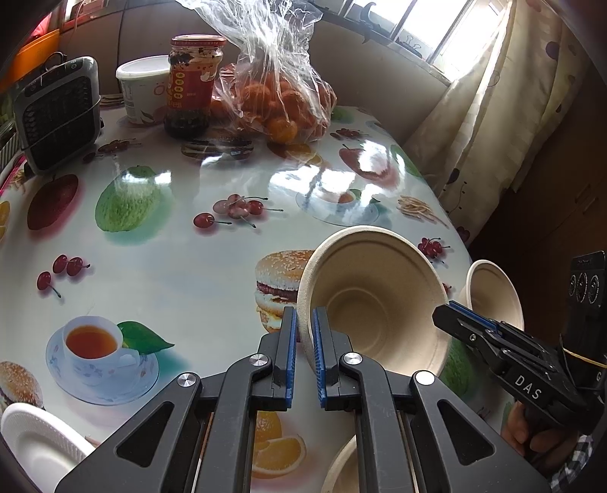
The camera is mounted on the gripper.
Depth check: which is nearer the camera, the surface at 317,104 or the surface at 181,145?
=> surface at 181,145
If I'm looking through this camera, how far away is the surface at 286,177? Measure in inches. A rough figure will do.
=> 10
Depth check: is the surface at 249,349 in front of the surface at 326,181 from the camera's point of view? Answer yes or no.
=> yes
